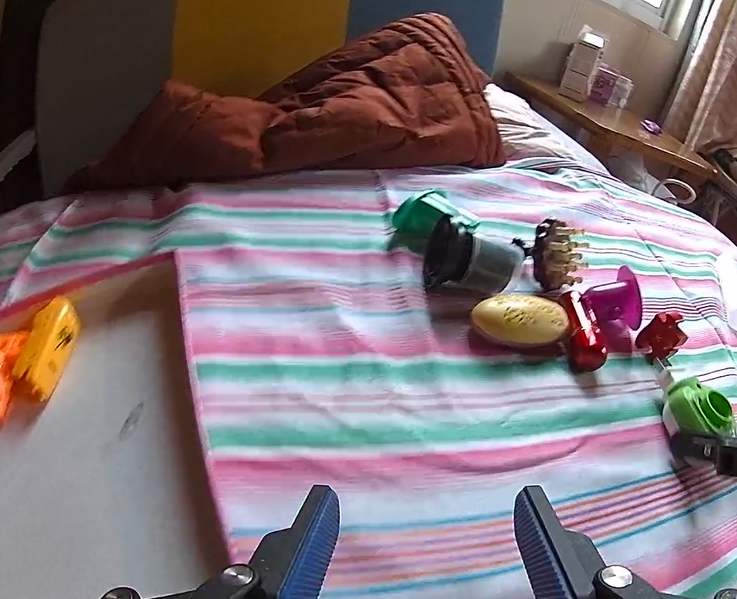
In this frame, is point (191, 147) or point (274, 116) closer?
point (191, 147)

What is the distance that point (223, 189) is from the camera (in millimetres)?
400

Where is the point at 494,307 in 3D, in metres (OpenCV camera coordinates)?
(0.084, 0.004, 0.274)

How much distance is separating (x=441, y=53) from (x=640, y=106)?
1283 millimetres

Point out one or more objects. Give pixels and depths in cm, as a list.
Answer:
- tray [71, 451]: 18.3 cm

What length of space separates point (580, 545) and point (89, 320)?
0.31 metres

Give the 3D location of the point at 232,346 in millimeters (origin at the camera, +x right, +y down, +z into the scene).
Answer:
(-85, 27, 251)

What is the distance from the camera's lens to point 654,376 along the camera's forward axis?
0.905 ft

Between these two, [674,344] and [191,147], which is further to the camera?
[191,147]

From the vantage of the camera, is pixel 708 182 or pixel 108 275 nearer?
pixel 108 275

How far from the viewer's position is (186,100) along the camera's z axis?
366 millimetres

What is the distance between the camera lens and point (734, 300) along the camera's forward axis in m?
0.36

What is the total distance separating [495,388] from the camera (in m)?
0.25

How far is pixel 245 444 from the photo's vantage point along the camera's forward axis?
0.660ft

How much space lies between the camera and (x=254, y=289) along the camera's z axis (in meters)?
0.29

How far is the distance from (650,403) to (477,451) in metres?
0.15

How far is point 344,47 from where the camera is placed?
2.085ft

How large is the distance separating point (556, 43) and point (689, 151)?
0.56 m
